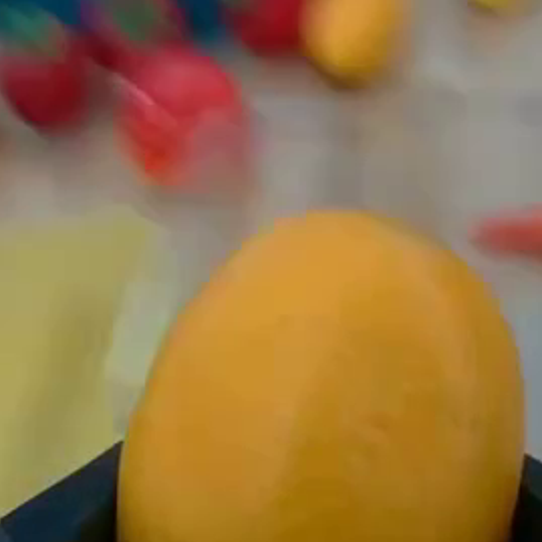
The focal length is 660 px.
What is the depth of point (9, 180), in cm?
43.9
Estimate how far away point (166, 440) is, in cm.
8.0
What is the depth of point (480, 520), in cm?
7.9
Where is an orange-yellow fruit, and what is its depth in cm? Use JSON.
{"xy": [319, 462], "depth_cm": 7.4}
